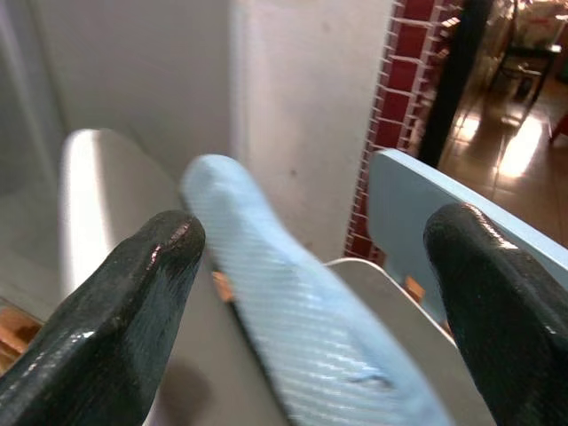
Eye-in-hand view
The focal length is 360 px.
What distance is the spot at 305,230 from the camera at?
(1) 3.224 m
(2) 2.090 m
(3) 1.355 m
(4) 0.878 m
(4) 0.878 m
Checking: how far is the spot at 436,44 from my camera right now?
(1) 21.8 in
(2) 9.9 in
(1) 21.8 in
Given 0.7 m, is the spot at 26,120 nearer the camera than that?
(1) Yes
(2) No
(1) Yes
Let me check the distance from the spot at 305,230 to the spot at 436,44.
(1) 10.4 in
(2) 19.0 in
(2) 19.0 in
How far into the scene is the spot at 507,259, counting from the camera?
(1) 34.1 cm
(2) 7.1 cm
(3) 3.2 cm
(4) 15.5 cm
(2) 7.1 cm
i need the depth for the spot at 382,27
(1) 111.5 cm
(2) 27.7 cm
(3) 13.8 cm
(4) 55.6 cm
(4) 55.6 cm
